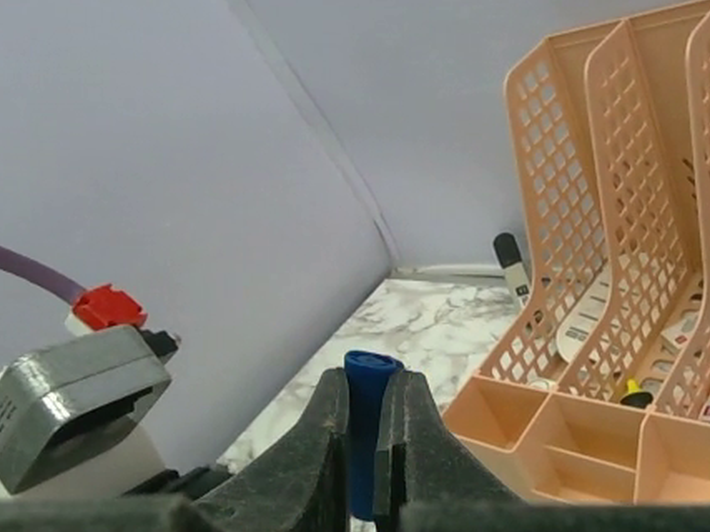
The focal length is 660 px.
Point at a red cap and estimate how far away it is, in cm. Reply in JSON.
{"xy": [105, 306], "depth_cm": 21.7}
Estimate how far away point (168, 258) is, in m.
0.78
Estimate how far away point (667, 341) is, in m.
0.60
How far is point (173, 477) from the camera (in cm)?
22.9
